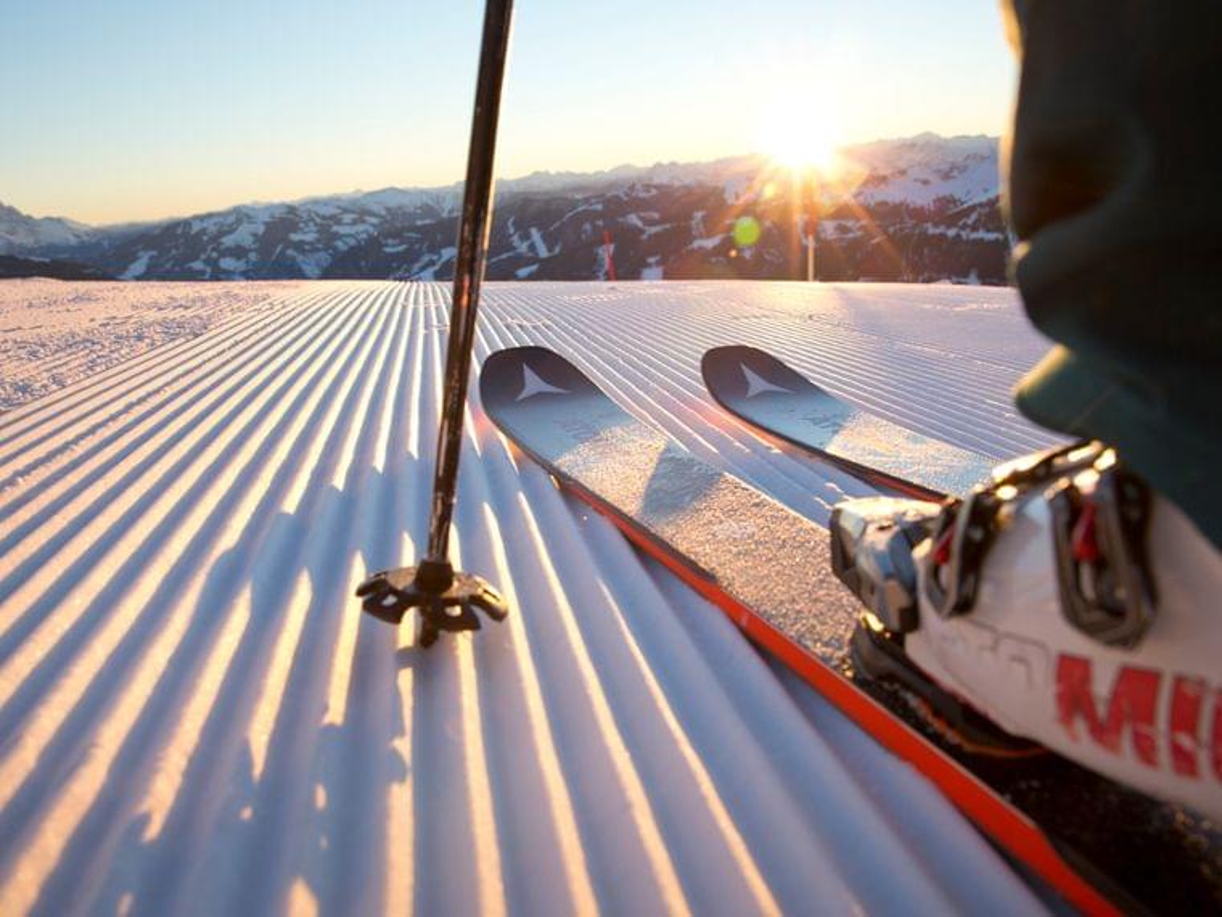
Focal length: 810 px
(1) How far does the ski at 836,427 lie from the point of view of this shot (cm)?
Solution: Roughly 81.8cm.
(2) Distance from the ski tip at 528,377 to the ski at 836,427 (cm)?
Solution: Roughly 33.4cm.
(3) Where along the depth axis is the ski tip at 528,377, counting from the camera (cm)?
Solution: Roughly 89.1cm.
